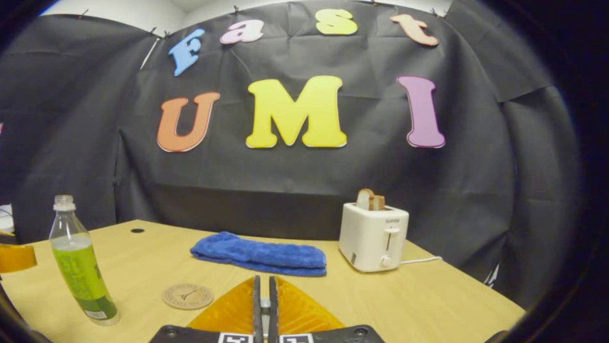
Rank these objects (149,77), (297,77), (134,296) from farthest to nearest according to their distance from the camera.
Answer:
(149,77)
(297,77)
(134,296)

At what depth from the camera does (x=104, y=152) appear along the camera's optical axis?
2.242 feet

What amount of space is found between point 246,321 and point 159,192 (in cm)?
91.7

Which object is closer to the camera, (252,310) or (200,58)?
(252,310)

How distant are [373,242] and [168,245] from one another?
1.913 ft

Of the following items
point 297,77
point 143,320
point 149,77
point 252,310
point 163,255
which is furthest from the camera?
point 149,77

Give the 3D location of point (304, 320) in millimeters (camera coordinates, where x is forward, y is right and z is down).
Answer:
(80, 4, 84)

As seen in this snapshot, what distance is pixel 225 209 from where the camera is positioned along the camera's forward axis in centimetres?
72.2

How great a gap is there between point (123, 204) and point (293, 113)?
978 millimetres

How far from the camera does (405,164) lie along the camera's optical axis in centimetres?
65.3

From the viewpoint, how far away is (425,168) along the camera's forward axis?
63.6 cm

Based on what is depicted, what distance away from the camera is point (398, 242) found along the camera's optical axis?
0.42 metres

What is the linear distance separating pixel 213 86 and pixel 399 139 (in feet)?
2.66

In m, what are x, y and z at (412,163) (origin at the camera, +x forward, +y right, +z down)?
(0.648, 0.374, -0.039)

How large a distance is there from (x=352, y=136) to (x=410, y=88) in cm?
32.2

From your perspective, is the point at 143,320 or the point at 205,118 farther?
the point at 205,118

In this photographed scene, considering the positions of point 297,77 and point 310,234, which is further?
point 297,77

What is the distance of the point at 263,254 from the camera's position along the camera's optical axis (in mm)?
450

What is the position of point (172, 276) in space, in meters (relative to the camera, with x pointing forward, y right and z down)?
(0.321, -0.270, 0.252)

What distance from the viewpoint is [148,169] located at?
769 mm

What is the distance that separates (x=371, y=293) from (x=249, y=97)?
0.84 meters

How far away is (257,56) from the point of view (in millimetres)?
809

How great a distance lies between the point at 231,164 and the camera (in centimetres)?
74.1
